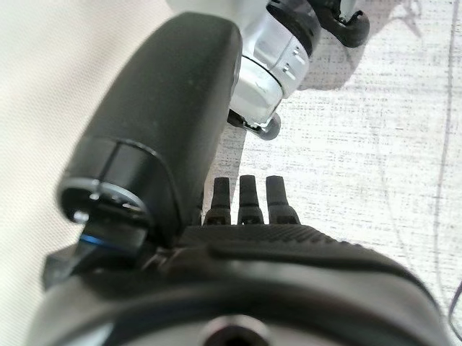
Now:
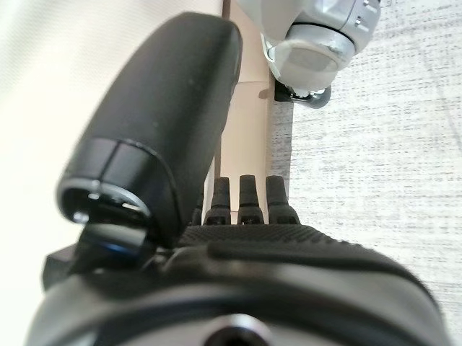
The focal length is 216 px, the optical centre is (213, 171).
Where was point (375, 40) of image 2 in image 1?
[323, 90]
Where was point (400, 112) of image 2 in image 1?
[335, 159]
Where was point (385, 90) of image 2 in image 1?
[325, 137]
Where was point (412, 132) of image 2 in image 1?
[342, 179]
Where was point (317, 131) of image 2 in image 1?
[264, 162]
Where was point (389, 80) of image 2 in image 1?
[330, 128]
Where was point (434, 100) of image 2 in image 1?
[365, 154]
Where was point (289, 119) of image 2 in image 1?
[240, 145]
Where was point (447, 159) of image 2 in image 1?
[368, 208]
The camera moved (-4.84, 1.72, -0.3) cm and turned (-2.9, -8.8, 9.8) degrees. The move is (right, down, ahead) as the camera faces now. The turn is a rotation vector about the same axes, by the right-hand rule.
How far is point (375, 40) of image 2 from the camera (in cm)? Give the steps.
Same point in image 1: (323, 90)
Lens distortion: small
With the camera's turn undone = (323, 90) rotated by (2.9, 8.8, -9.8) degrees = (353, 46)
Shift in x = 353 - 375 = -22 px
Pixels from centre = 353 - 213 = 140 px
Depth = (focal length × move right - pixels from centre × move ahead) / shift = (216 × (-4.84) - 140 × (-0.3)) / (-22) = (-1045.44 - (-42)) / (-22) = -1003.44 / (-22) = 45.6 cm
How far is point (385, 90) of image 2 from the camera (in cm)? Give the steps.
Same point in image 1: (325, 137)
Lens distortion: small
With the camera's turn undone = (325, 137) rotated by (2.9, 8.8, -9.8) degrees = (363, 98)
Shift in x = 363 - 385 = -22 px
Pixels from centre = 363 - 213 = 150 px
Depth = (focal length × move right - pixels from centre × move ahead) / shift = (216 × (-4.84) - 150 × (-0.3)) / (-22) = (-1045.44 - (-45)) / (-22) = -1000.44 / (-22) = 45.5 cm
